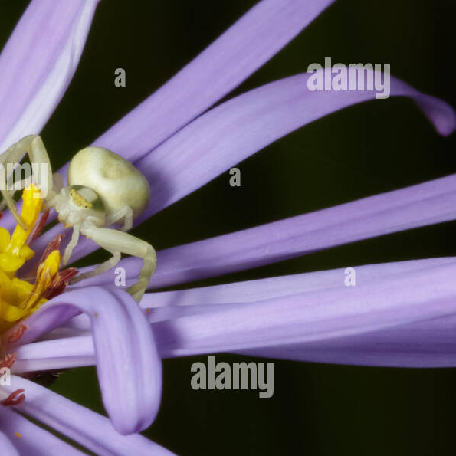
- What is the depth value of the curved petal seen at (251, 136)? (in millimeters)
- roughly 62 millimeters
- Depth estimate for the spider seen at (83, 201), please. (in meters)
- roughly 0.058 meters
